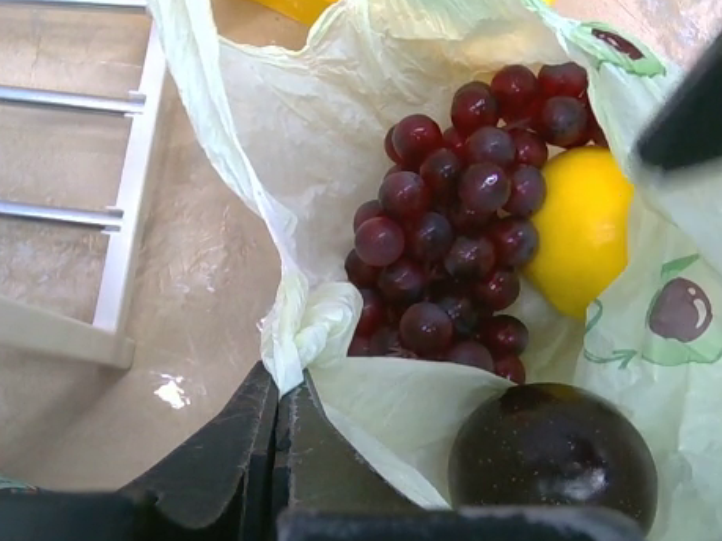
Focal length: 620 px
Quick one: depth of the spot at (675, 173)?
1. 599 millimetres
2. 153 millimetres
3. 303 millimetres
2
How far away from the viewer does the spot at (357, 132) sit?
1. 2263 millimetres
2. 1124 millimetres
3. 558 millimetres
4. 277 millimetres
4
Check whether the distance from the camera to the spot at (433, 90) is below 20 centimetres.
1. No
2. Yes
1
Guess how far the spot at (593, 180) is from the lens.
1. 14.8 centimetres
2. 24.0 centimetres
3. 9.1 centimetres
2
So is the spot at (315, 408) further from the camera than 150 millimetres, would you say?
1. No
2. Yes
1
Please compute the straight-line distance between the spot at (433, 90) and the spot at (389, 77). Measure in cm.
2.1 centimetres
